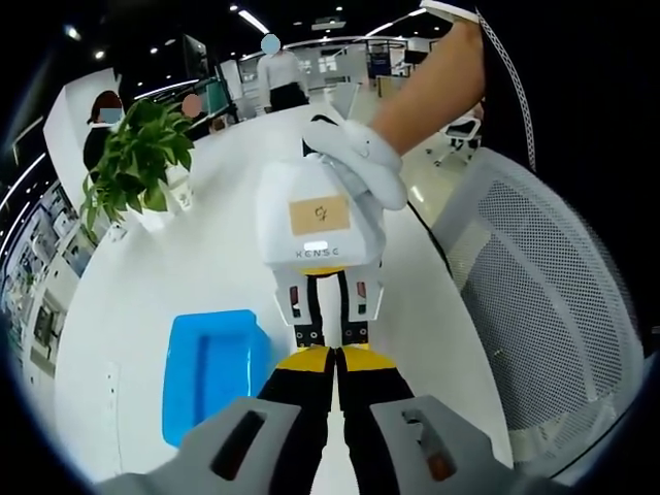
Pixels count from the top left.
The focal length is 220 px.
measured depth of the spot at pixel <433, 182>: 70.5 in.
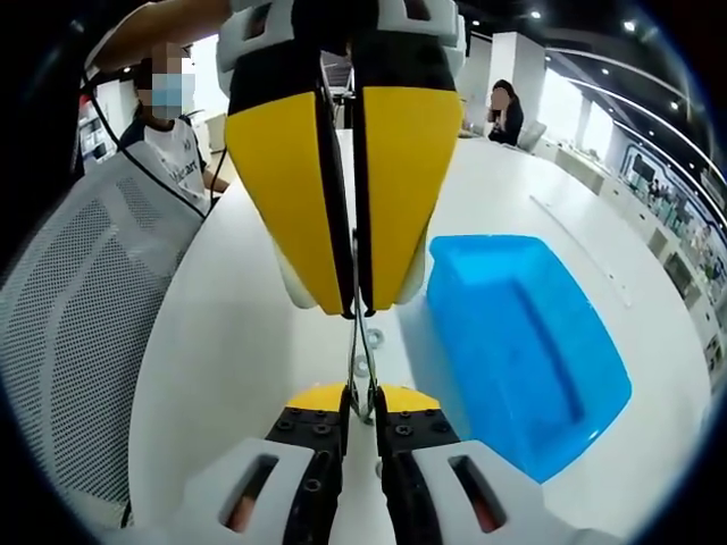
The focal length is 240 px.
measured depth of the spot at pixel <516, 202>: 13.8 in.
